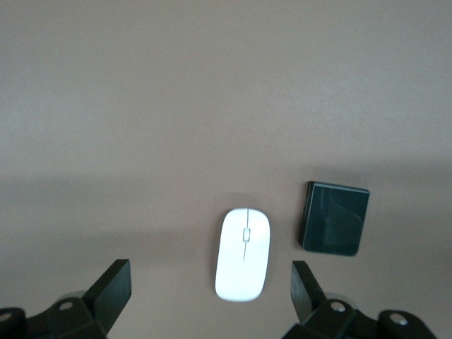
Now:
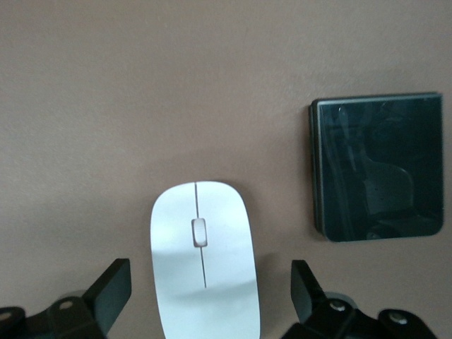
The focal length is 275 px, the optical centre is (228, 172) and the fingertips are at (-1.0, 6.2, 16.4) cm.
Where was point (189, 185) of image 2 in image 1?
[244, 209]
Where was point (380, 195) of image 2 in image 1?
[332, 234]
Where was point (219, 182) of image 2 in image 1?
[259, 211]
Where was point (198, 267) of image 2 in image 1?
[242, 251]
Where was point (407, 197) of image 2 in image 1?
[344, 237]
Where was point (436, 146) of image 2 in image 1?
[362, 216]
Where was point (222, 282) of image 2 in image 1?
[251, 260]
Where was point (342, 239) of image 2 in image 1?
[310, 251]
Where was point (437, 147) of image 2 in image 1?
[362, 217]
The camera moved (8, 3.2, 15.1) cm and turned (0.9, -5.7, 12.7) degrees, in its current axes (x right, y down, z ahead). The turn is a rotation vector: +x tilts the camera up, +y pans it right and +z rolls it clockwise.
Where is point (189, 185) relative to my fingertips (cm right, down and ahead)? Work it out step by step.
In image 1: (244, 209)
Lens distortion: small
Corrected for the turn = (244, 209) rotated by (-0.9, 5.7, -12.7) degrees = (280, 206)
Shift in x = 280 - 189 = 91 px
Pixels from centre = 280 - 228 = 52 px
Depth = (focal length * move right - pixels from centre * move ahead) / shift = (275 * 8 - 52 * 15.1) / 91 = (2200 - 785.2) / 91 = 1414.8 / 91 = 15.5 cm
Right of the camera = (x - centre x) * depth / focal length = (189 - 228) * 15.5 / 275 = -2.2 cm
Down from the camera = (y - centre y) * depth / focal length = (185 - 172) * 15.5 / 275 = 0.7 cm
Offset = (right, down, depth) - fingertips = (-2.2, 0.7, 15.5) - (-1.0, 6.2, 16.4) = (-1.2, -5.5, -0.9) cm
Would the fingertips close on that exact spot? no
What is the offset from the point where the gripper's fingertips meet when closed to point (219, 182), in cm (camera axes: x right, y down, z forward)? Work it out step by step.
In image 1: (259, 211)
Lens distortion: small
Corrected for the turn = (259, 211) rotated by (-0.9, 5.7, -12.7) degrees = (296, 205)
Shift in x = 296 - 219 = 77 px
Pixels from centre = 296 - 228 = 68 px
Depth = (focal length * move right - pixels from centre * move ahead) / shift = (275 * 8 - 68 * 15.1) / 77 = (2200 - 1026.8) / 77 = 1173.2 / 77 = 15.2 cm
Right of the camera = (x - centre x) * depth / focal length = (219 - 228) * 15.2 / 275 = -0.5 cm
Down from the camera = (y - centre y) * depth / focal length = (182 - 172) * 15.2 / 275 = 0.6 cm
Offset = (right, down, depth) - fingertips = (-0.5, 0.6, 15.2) - (-1.0, 6.2, 16.4) = (0.5, -5.6, -1.2) cm
Would the fingertips close on that exact spot? no
